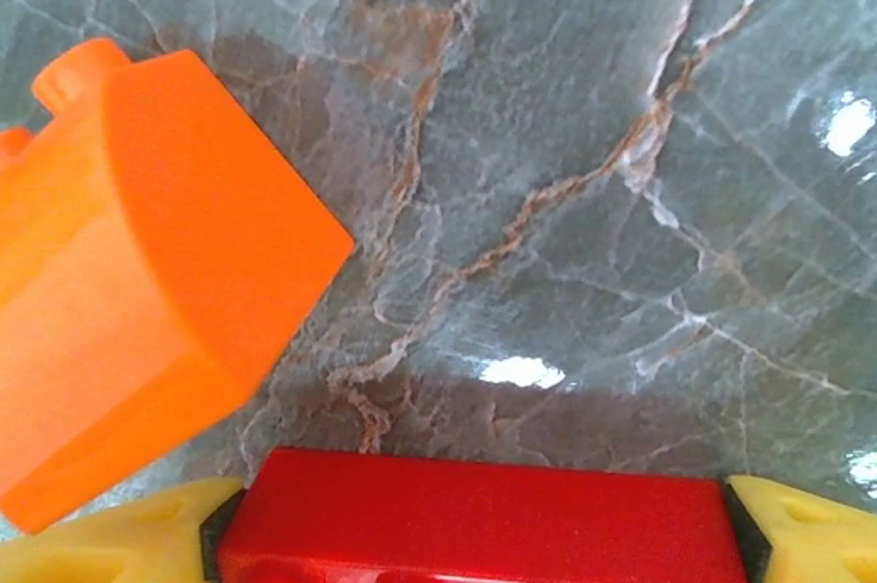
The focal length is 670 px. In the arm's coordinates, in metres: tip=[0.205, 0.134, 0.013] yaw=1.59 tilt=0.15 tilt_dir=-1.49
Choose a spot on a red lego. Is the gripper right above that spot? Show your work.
Red lego: pixel (475, 539)
Going straight down, the gripper lands at: (484, 511)
Gap right in the image: about 0.001 m
Gap up in the image: about 0.008 m, after correcting for the viewing angle (in raw pixels, the point is below the landing spot)
Image right, in the arm's axes = (cos(yaw), sin(yaw)) = (cos(1.59), sin(1.59)) = (-0.019, 1.000)
Image up, in the arm's axes = (-sin(yaw), cos(yaw)) = (-1.000, -0.019)
Move = gap right * image right + gap up * image up = 0.001 * (-0.019, 1.000) + 0.008 * (-1.000, -0.019) = (-0.008, 0.001) m
Goal = tip + move = (0.205, 0.134) + (-0.008, 0.001) = (0.197, 0.135) m
Length of the move = sqrt((-0.008)^2 + 0.001^2) = 0.008 m
Lined up (within 0.02 m)? 0.008 < 0.02, so yes
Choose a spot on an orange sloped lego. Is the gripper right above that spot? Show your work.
Orange sloped lego: pixel (117, 283)
Going straight down, the gripper lands at: (484, 511)
Gap right in the image: about -0.025 m
Gap up in the image: about 0.048 m
Image right, in the arm's axes = (cos(yaw), sin(yaw)) = (cos(1.59), sin(1.59)) = (-0.019, 1.000)
Image up, in the arm's axes = (-sin(yaw), cos(yaw)) = (-1.000, -0.019)
Move = gap right * image right + gap up * image up = -0.025 * (-0.019, 1.000) + 0.048 * (-1.000, -0.019) = (-0.048, -0.026) m
Goal = tip + move = (0.205, 0.134) + (-0.048, -0.026) = (0.157, 0.108) m
Length of the move = sqrt((-0.048)^2 + (-0.026)^2) = 0.055 m
Lined up (within 0.02 m)? 0.055 >= 0.02, so no
